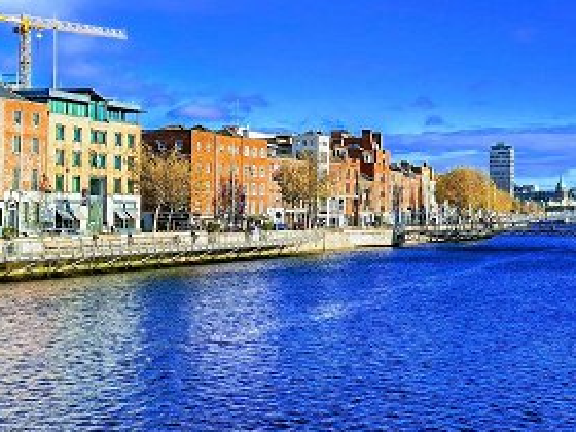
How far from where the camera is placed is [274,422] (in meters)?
27.9

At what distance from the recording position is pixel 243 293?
248 feet

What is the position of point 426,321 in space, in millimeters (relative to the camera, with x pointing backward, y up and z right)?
(-53103, -5972, 7824)

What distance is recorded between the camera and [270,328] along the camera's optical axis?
169 ft

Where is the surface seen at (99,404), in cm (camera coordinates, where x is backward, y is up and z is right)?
(-3109, -577, -562)

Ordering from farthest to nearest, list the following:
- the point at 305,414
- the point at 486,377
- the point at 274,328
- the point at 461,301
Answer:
1. the point at 461,301
2. the point at 274,328
3. the point at 486,377
4. the point at 305,414

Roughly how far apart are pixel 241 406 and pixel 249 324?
23.5m

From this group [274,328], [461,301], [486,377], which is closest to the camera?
[486,377]

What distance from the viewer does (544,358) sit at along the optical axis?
126 feet

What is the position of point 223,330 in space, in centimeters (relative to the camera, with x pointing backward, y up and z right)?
(-5080, -587, -316)

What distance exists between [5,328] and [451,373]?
25587mm

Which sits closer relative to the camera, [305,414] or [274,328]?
[305,414]

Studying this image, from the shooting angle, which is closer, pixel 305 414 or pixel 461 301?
pixel 305 414

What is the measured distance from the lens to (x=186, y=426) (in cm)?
2771

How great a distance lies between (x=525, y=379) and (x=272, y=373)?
9470mm

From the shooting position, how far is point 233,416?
2897 cm

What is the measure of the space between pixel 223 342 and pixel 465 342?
11.3 meters

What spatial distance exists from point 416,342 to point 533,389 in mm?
12816

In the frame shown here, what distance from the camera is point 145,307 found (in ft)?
208

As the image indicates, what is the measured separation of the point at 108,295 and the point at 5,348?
95.4 feet

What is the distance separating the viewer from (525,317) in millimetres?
54803

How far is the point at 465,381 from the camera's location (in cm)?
3333
